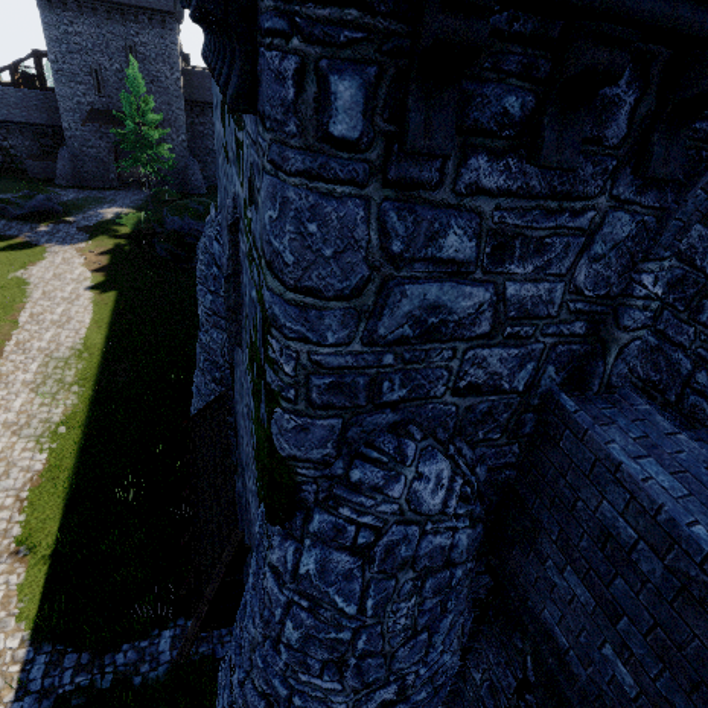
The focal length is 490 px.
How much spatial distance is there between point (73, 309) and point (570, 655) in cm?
2884

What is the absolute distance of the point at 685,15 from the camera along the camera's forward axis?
2876 millimetres

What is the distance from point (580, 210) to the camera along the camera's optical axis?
3876 mm

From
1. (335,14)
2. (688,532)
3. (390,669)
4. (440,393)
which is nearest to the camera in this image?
(335,14)

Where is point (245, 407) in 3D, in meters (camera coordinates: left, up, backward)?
(1.60, -0.83, -7.54)

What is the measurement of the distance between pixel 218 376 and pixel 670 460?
10.8 m

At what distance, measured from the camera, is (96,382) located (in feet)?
72.0

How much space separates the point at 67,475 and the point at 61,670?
676cm

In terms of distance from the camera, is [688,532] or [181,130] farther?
[181,130]

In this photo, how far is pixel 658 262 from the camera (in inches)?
168

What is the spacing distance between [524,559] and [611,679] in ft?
4.75

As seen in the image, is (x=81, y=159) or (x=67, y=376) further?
(x=81, y=159)

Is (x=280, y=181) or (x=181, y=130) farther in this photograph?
(x=181, y=130)

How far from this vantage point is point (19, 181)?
46623mm

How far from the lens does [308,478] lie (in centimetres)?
465

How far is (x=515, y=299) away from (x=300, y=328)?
1858 millimetres

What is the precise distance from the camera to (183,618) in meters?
13.4

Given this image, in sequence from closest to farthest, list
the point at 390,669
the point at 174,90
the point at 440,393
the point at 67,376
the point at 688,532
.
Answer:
the point at 688,532, the point at 440,393, the point at 390,669, the point at 67,376, the point at 174,90

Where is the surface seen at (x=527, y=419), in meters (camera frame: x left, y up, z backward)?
(-1.87, -0.70, -5.02)

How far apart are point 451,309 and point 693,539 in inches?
99.7

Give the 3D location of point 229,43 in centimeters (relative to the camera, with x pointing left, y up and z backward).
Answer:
(102, 260, -441)

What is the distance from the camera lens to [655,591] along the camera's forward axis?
11.9 ft

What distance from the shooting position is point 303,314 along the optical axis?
12.5 feet
